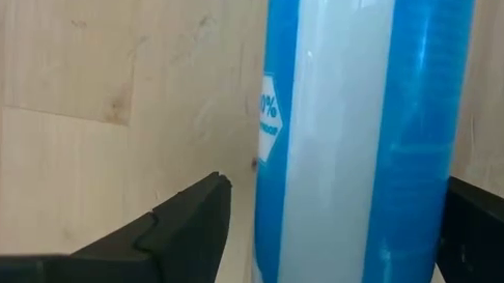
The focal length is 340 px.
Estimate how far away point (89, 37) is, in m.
0.11
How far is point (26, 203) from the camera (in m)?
0.12
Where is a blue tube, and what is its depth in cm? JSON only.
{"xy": [367, 114], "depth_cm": 7.0}
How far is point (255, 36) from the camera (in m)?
0.11
